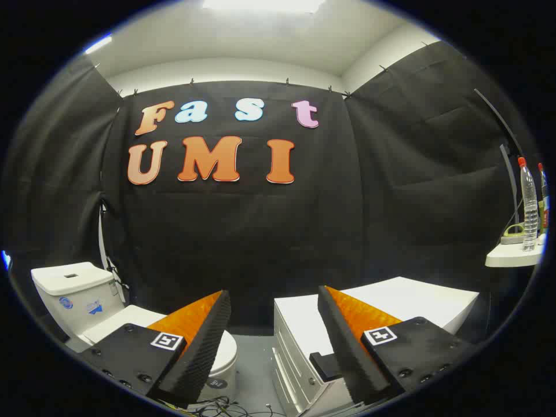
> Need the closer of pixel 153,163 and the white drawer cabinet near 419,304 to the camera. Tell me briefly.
The white drawer cabinet near 419,304 is closer.
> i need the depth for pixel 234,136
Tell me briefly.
Somewhere near 119.7 centimeters.
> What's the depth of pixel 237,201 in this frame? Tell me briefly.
Around 117.8 centimeters.
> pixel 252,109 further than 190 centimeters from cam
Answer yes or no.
No.
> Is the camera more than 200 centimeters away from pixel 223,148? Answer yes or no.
No.
